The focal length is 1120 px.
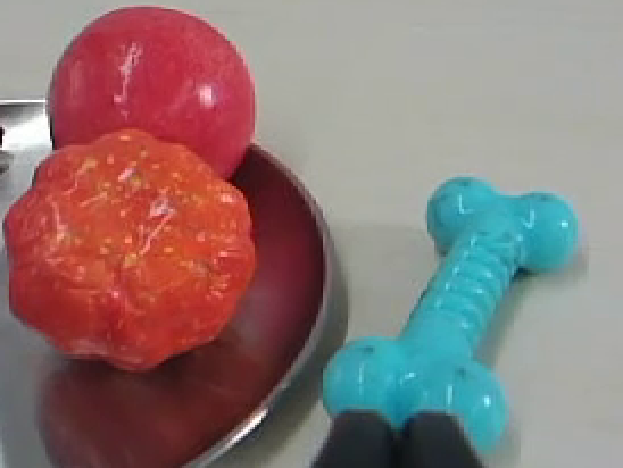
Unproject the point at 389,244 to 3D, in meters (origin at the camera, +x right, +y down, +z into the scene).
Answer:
(0.032, 0.004, 0.450)

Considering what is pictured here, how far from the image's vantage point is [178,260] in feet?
1.16

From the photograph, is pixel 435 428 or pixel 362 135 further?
pixel 362 135

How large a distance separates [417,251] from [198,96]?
10.5 cm

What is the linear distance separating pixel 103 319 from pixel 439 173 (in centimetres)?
19.9

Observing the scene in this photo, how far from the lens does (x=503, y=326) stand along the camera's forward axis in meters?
0.41

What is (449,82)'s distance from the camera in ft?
1.85

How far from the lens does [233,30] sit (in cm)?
62.0

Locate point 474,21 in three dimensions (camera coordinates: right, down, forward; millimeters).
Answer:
(91, -119, 622)

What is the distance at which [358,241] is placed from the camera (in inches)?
17.79

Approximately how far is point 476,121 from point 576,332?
15.7 cm

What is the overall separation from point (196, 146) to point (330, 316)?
83mm

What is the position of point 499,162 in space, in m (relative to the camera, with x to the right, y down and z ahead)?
(0.085, -0.032, 0.501)

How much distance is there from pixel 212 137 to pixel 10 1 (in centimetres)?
28.1

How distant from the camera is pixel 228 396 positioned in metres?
0.37

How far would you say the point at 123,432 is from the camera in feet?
1.18

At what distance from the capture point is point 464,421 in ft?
1.12

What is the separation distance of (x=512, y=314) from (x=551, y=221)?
0.04m

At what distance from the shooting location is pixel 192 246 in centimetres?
35.7
